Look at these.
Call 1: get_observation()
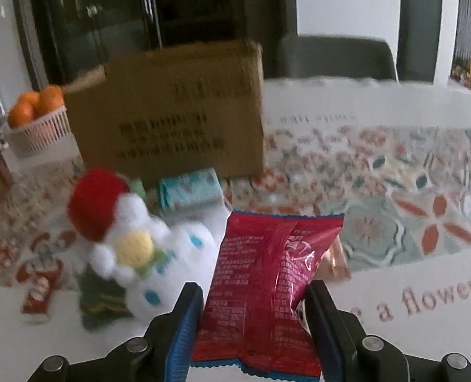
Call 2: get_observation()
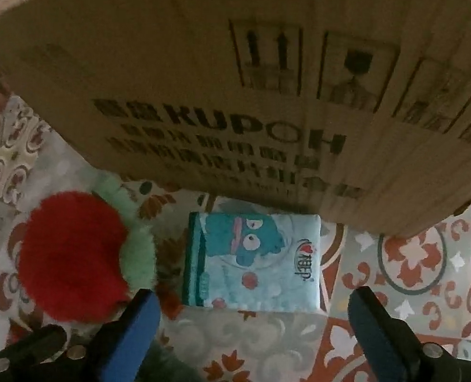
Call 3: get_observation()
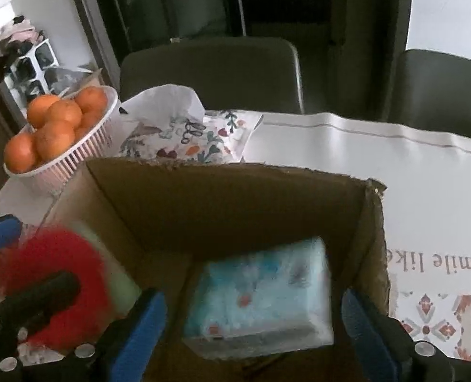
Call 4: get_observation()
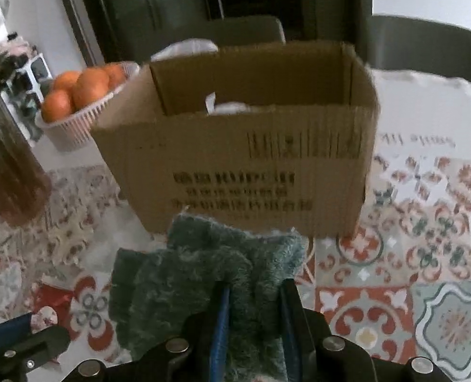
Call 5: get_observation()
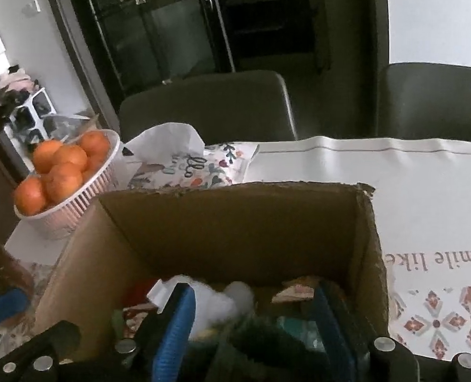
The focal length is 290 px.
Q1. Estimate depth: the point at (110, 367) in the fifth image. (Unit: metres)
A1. 0.07 m.

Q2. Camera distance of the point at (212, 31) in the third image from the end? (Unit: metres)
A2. 1.29 m.

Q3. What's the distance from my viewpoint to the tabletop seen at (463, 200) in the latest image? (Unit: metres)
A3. 0.33 m.

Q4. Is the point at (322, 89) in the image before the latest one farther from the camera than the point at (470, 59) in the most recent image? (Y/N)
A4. N.

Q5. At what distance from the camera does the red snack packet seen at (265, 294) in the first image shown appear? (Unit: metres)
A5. 0.10 m.

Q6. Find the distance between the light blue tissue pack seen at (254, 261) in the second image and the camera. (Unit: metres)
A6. 0.14 m.

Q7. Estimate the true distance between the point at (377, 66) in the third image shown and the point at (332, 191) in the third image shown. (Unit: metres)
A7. 1.45 m.

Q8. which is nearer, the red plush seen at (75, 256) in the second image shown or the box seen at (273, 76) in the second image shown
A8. The box.

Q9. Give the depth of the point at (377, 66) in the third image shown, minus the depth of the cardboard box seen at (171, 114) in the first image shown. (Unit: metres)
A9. 0.99 m.

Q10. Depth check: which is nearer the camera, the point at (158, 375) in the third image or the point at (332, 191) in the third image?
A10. The point at (332, 191) in the third image.

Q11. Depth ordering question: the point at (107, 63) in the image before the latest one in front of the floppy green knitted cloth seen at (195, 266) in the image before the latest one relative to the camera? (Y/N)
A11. N.

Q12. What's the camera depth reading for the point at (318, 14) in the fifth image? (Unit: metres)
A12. 1.19 m.

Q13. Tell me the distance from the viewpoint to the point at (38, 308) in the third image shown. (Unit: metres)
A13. 0.09 m.

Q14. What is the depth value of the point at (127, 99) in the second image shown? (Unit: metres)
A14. 0.10 m.

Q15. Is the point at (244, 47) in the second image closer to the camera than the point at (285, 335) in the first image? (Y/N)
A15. Y.

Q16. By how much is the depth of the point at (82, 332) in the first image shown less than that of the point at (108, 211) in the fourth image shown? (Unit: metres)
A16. 0.16 m.

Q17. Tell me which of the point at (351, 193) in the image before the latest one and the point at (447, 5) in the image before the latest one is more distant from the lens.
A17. The point at (447, 5) in the image before the latest one.

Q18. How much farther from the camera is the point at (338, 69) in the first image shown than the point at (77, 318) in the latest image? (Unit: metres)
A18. 0.54 m.

